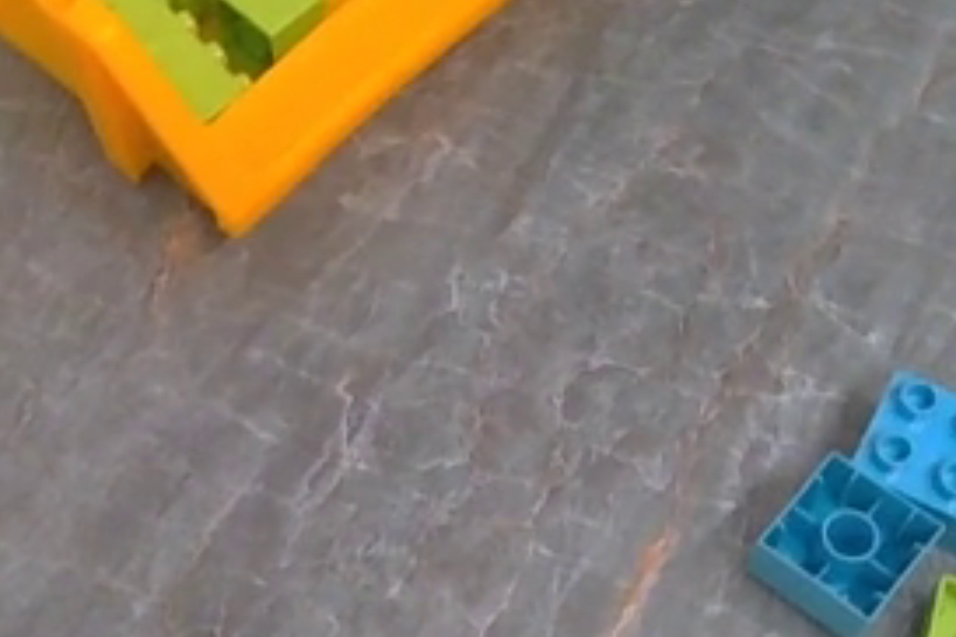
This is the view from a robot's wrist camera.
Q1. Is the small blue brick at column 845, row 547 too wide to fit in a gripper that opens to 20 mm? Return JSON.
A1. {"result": true}

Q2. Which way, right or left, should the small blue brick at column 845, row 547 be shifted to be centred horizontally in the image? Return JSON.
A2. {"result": "left"}

